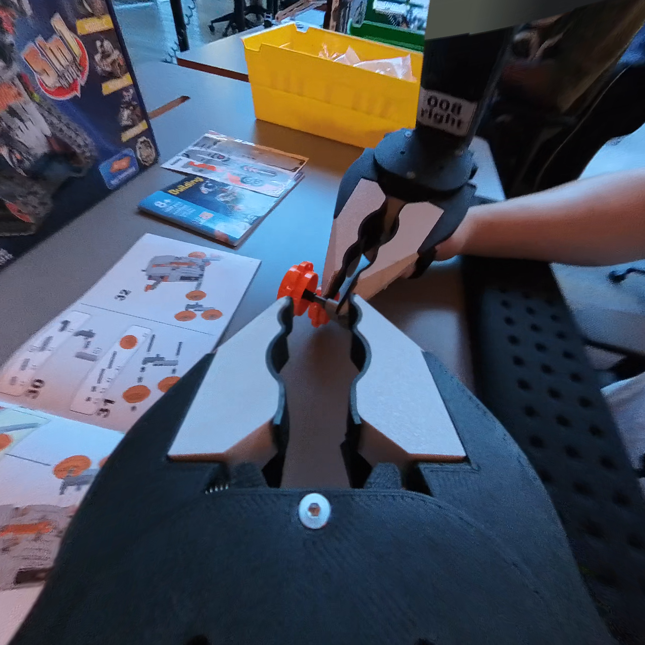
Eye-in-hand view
**Question:** distance from camera to the yellow bin near x=331, y=83, in meters? Roughly is fine. Format: JSON
**Answer:** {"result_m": 0.41}

**Question:** distance from camera to the printed box near x=59, y=115, in meters? Roughly is fine. Format: JSON
**Answer:** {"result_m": 0.24}

**Question:** distance from camera to the point at x=621, y=77, in meters? Roughly is fine. Format: JSON
**Answer:** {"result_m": 0.78}

**Question:** distance from camera to the point at x=111, y=415, in meters? Roughly is fine. Format: JSON
**Answer:** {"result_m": 0.18}

